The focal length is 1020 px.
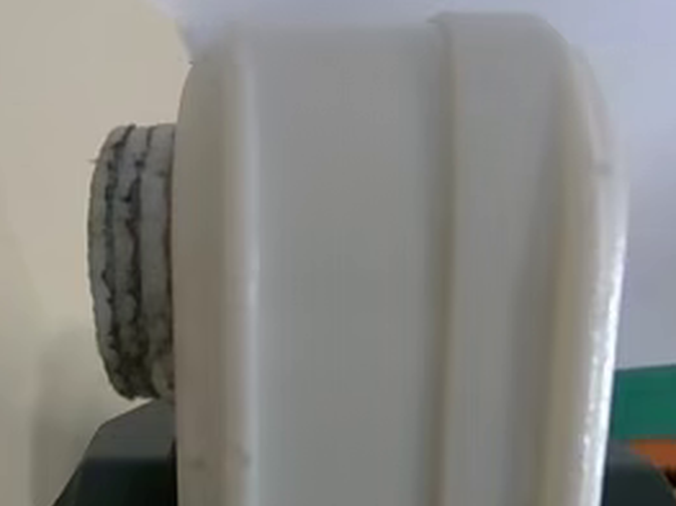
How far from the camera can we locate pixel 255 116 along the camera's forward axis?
6.5cm

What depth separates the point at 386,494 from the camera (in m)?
0.06

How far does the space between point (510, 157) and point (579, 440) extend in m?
0.02

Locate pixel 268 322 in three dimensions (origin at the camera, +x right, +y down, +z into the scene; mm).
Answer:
(-4, 4, 62)

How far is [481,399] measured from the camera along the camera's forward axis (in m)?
0.06

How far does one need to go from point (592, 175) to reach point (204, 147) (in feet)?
0.08

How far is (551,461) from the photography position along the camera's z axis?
62mm

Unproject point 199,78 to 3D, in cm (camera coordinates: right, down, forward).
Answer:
(-0.9, -1.1, 6.8)

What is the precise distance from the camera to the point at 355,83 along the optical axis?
0.07 metres

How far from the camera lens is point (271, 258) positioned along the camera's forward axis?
0.206ft

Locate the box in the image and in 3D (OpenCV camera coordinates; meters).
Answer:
(389, 458), at (0.003, 0.013, 0.062)

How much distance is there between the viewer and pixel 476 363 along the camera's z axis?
6.2 cm

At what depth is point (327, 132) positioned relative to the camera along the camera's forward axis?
65 millimetres
